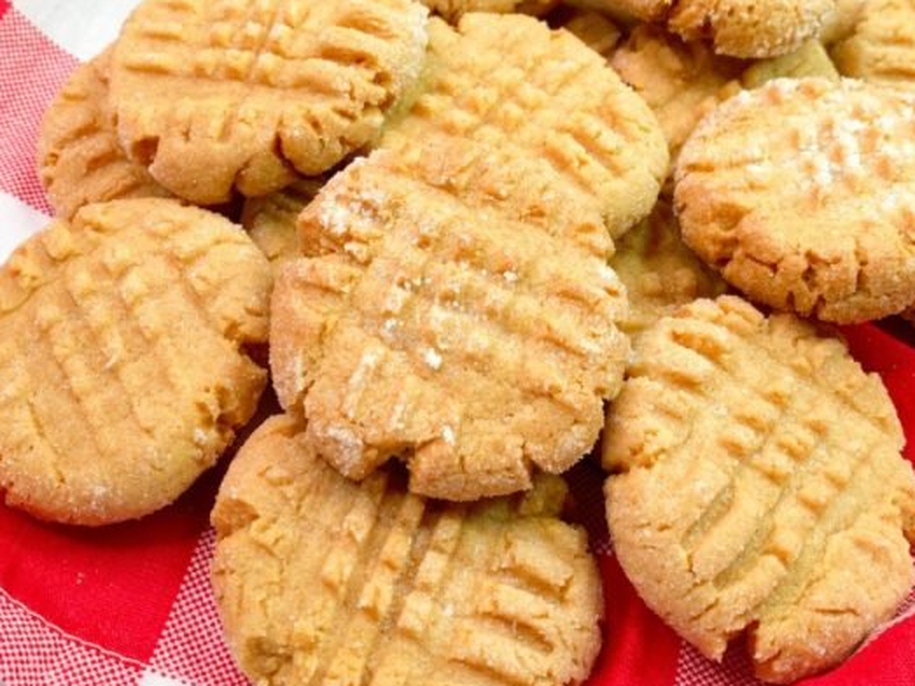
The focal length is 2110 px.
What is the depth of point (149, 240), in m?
0.393
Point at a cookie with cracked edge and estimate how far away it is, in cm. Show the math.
Location: (398, 606)
Edges: (216, 543), (590, 669)
Size in the image = √((590 − 216)² + (669 − 543)²) = 395 px
Physical size ≈ 6.8 cm
Depth = focal length × physical size / size in the image = 2110 × 6.8 / 395 = 36.3 cm
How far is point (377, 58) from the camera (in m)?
0.398
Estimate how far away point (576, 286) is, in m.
0.374
